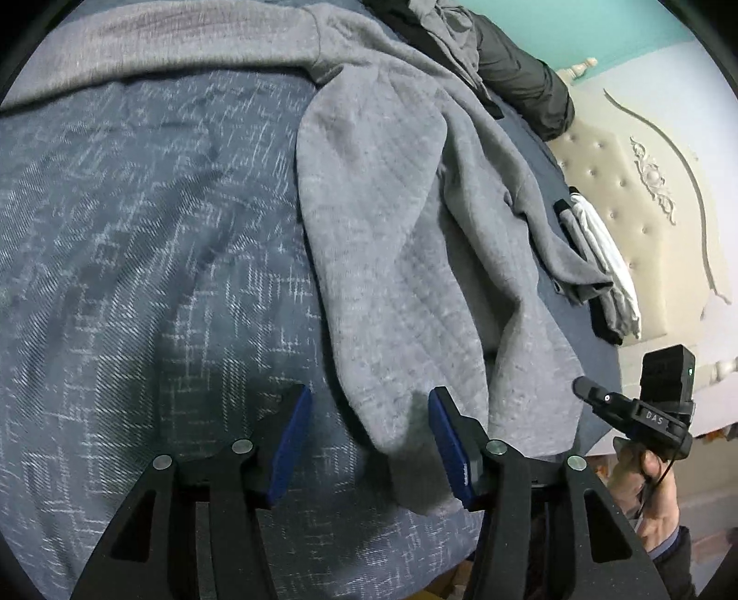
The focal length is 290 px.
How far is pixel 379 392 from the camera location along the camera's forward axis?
0.127 metres

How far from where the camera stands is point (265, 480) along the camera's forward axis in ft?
0.199

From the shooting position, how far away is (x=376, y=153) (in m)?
0.206

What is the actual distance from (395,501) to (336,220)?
160 mm

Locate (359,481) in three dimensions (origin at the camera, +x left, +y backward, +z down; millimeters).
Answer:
(5, -123, 91)

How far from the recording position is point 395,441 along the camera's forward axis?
12.0cm

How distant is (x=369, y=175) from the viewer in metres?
0.189

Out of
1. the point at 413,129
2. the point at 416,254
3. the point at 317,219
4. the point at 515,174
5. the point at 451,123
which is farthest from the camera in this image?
the point at 515,174

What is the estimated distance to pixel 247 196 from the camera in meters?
0.145

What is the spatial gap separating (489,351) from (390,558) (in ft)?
0.511

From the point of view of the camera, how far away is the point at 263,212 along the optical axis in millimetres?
148

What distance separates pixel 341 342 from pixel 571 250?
0.484 metres

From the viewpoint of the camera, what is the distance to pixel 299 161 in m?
0.167

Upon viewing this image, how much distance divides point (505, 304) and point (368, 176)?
5.26 inches

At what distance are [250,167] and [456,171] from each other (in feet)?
0.617

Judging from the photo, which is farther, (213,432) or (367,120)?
(367,120)

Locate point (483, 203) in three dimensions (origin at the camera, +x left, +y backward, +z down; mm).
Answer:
(-97, -217, -83)

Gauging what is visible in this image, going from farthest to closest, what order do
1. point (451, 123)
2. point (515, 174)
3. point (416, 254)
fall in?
point (515, 174) → point (451, 123) → point (416, 254)

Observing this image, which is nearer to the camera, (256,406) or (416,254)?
(256,406)

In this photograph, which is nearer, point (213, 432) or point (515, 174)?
point (213, 432)

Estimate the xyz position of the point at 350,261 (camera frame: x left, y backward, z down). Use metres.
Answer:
(0.009, -0.144, -0.020)

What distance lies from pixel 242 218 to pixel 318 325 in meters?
0.071

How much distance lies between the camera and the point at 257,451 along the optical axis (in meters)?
0.070
